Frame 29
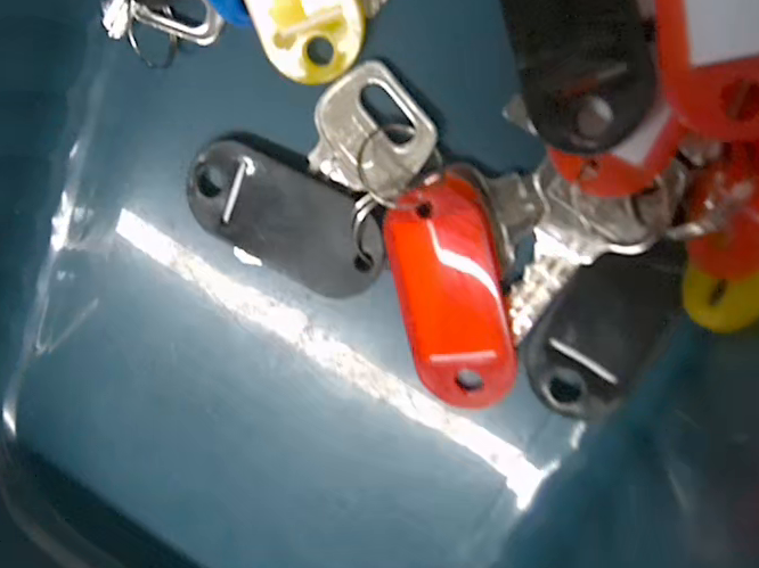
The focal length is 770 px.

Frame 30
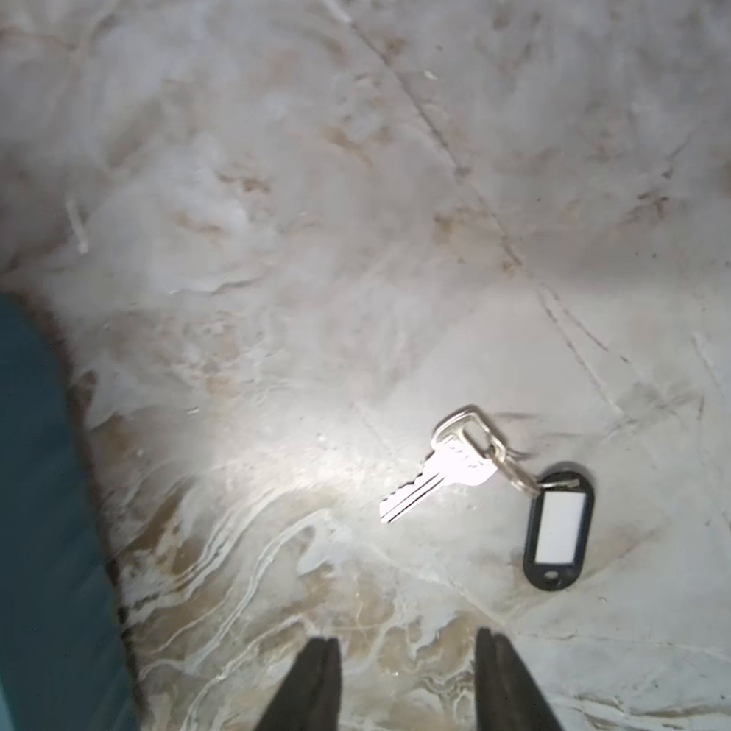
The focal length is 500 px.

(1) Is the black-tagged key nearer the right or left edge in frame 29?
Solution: left
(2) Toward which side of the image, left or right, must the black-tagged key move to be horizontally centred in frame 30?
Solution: left
